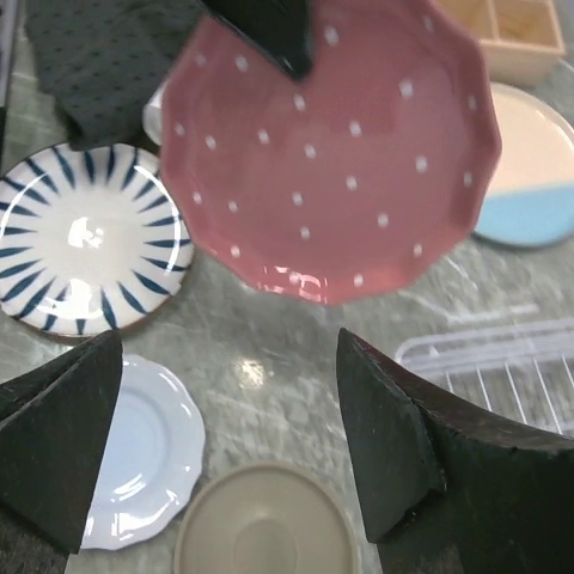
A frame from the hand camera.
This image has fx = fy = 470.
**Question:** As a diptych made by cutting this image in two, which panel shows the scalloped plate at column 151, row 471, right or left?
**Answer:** left

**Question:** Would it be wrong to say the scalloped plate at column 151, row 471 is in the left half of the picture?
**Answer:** no

